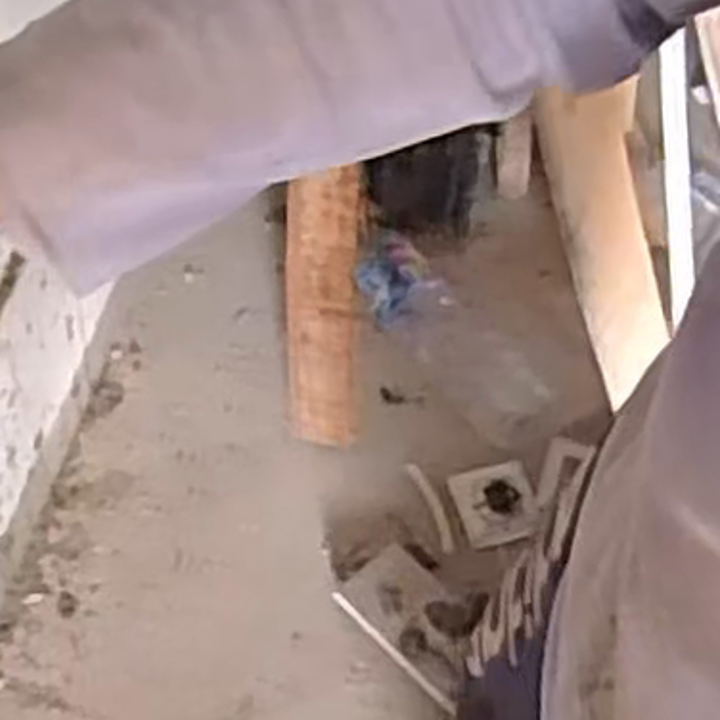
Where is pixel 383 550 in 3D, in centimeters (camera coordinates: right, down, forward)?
(2.2, 19.4, 135.8)

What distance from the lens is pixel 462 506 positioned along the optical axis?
55.12 inches

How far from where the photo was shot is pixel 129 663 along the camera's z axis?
1288mm

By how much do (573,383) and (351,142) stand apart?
3.634 ft

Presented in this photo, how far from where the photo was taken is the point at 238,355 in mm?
1428

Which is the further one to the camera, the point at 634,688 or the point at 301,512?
the point at 301,512

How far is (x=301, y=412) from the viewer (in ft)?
4.515

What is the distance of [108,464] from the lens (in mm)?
1377

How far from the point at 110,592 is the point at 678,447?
40.42 inches

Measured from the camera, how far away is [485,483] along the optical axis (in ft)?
4.623

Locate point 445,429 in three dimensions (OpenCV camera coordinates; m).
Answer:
(0.089, 0.074, 1.425)

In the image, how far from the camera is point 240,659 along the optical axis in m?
1.307

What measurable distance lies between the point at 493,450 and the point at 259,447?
24.8cm

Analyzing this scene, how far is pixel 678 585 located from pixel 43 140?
0.690 ft

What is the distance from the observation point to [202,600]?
1.330m

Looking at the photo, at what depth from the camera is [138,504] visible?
136.7cm

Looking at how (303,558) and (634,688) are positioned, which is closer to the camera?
(634,688)

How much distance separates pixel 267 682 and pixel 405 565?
179 mm

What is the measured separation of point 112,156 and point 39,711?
98.6cm

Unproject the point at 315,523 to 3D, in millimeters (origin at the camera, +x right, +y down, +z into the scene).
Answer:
(-49, 170, 1378)

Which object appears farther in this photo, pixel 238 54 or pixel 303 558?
pixel 303 558
